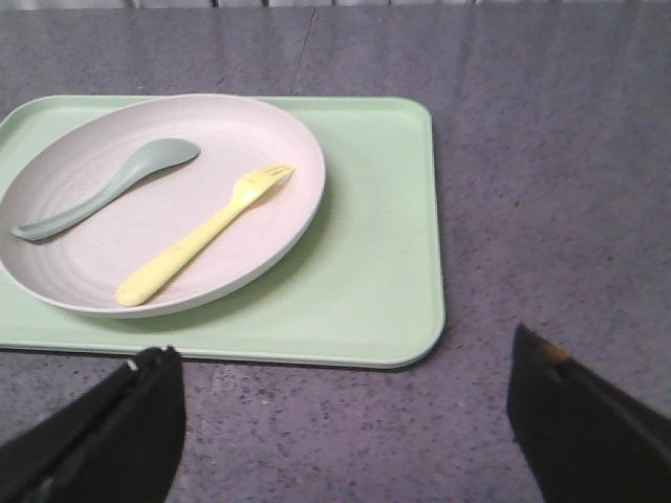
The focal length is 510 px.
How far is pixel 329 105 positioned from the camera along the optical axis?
1.515ft

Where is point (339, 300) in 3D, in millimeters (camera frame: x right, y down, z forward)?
(4, 37, 318)

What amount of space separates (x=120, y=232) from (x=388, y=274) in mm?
192

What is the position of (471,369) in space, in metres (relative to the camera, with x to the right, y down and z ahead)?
(0.076, 0.071, 0.282)

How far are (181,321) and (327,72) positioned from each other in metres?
0.31

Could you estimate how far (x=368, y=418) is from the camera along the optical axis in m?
0.27

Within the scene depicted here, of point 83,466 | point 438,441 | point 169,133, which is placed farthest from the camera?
point 169,133

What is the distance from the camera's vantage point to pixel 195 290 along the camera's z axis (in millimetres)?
328

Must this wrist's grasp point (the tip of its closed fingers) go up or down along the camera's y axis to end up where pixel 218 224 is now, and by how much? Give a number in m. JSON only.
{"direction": "up", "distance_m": 0.042}

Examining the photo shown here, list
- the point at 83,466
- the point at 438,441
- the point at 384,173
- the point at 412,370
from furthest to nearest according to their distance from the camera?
the point at 384,173
the point at 412,370
the point at 438,441
the point at 83,466

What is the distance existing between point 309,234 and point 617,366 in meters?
0.20

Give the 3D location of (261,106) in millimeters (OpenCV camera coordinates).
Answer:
(-58, -109, 422)

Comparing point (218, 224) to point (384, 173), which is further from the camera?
point (384, 173)

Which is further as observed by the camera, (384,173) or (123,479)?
(384,173)

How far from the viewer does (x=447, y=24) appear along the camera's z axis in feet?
1.89

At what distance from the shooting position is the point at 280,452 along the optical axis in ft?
0.85

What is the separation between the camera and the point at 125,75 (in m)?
0.54

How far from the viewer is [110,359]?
0.30 meters

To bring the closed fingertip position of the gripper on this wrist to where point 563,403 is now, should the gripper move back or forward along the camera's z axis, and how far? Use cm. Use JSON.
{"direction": "back", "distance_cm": 2.6}

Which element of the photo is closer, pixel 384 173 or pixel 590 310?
pixel 590 310

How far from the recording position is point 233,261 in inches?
13.53

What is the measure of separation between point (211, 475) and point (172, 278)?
0.13m

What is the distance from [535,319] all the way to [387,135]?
0.20 metres

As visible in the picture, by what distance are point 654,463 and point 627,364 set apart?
0.24 m

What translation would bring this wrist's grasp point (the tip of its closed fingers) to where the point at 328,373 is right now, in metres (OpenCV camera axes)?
(-0.005, 0.042, 0.170)

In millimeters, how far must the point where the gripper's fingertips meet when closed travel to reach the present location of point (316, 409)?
167

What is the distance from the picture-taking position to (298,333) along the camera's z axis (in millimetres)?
303
